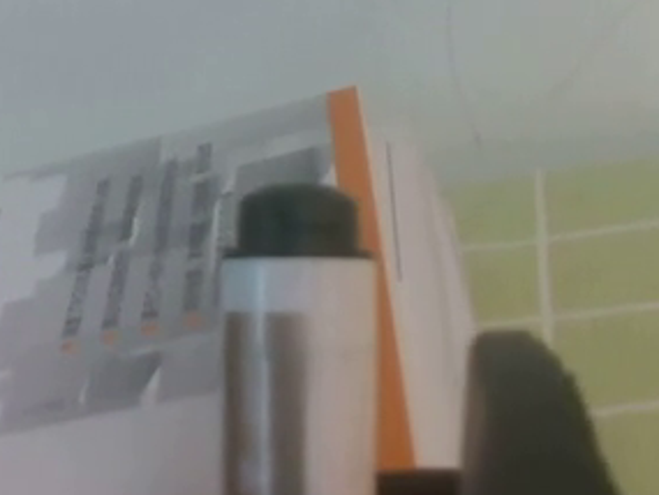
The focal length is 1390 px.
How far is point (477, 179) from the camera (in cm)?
44.8
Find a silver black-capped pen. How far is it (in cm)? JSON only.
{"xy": [297, 394], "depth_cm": 14.7}
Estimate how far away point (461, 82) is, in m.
0.43
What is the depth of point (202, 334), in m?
0.27
